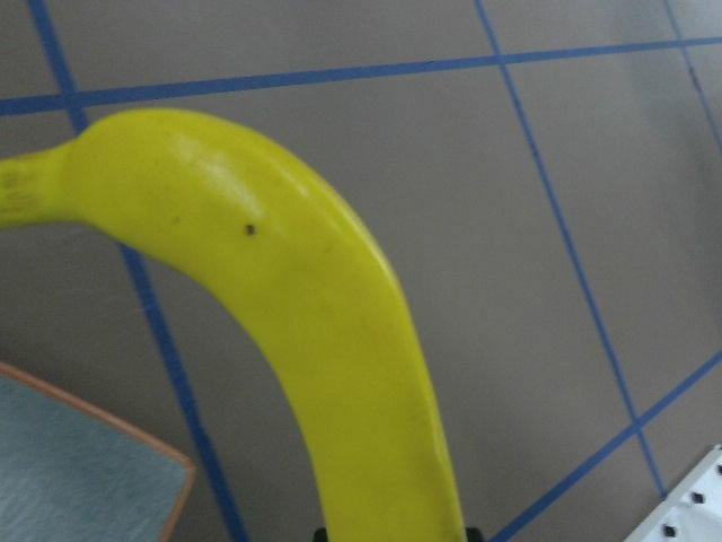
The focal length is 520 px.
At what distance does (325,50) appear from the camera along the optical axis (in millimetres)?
397

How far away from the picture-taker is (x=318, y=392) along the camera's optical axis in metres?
0.122

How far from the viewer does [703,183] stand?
585mm

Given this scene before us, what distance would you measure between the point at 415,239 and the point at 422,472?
0.287 meters

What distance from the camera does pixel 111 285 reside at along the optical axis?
301 millimetres

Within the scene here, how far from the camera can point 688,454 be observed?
0.490 meters

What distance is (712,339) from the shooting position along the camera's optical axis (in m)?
0.538

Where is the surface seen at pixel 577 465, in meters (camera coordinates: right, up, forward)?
(0.177, -0.157, 0.427)

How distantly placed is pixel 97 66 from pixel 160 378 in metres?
0.195

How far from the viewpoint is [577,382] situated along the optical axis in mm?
445

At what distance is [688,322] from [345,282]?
20.78 inches

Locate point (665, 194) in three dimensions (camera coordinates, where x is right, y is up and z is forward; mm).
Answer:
(319, 82, 548)

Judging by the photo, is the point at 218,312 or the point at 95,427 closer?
the point at 95,427

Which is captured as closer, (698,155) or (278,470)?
(278,470)

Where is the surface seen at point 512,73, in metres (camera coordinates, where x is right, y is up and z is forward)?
(0.140, 0.184, 0.482)

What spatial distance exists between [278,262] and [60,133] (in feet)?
0.836

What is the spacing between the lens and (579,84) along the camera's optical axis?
52.1cm

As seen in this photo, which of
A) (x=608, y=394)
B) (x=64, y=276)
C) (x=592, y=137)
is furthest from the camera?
(x=592, y=137)

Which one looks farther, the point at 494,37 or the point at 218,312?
the point at 494,37

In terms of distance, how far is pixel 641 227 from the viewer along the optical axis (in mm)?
522

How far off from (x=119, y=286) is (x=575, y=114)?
43.7 cm

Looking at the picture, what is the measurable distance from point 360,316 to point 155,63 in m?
0.293

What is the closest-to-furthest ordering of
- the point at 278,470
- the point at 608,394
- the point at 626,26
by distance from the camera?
the point at 278,470, the point at 608,394, the point at 626,26
